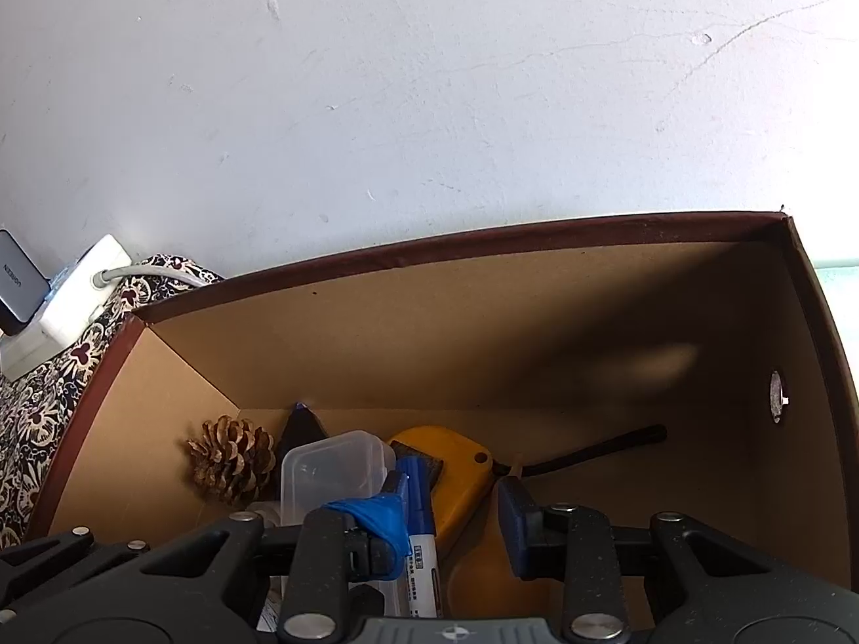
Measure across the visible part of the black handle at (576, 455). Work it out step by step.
True size ≈ 7.0 cm
Endpoints: (521, 470), (667, 431)
Apparent size = √((667 - 521)² + (470 - 431)²) = 151 px
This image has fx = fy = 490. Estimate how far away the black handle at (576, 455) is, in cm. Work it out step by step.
Depth = focal length × true size / apparent size = 490 × 7.0 / 151 = 22.7 cm
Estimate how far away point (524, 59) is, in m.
0.166
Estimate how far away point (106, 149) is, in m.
0.239
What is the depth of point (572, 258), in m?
0.166
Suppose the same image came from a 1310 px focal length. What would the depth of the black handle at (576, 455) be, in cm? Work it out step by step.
Depth = focal length × true size / apparent size = 1310 × 7.0 / 151 = 60.7 cm
